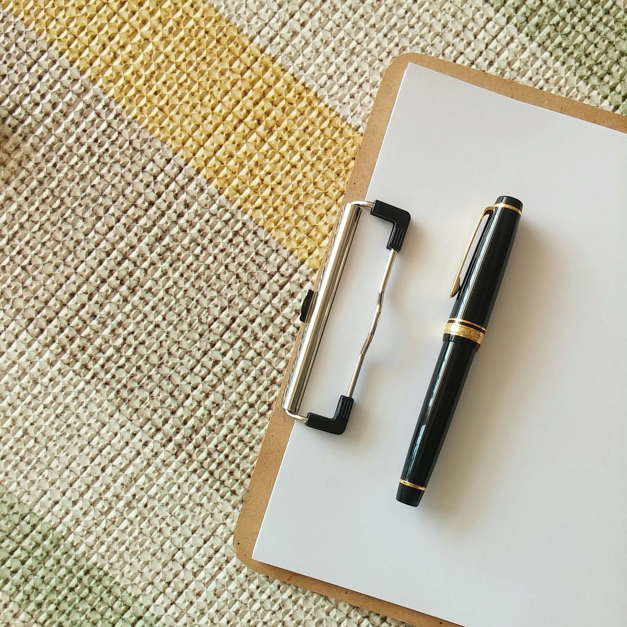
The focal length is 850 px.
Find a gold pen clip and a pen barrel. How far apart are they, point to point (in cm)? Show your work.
Gold pen clip: at (468, 251), depth ≈ 34.5 cm
Pen barrel: at (435, 418), depth ≈ 33.4 cm
Offset across the image ≈ 6.8 cm
Depth offset = 34.5 - 33.4 = 1.1 cm
Total distance = √(offset across the image² + depth offset²) = √(6.8² + 1.1²) = 6.9 cm
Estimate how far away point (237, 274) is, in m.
0.377
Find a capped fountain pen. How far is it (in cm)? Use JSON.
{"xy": [459, 342], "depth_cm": 33.3}
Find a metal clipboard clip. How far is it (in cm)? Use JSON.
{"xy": [322, 311], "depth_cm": 34.5}
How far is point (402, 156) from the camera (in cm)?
34.7
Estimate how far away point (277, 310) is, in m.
0.376
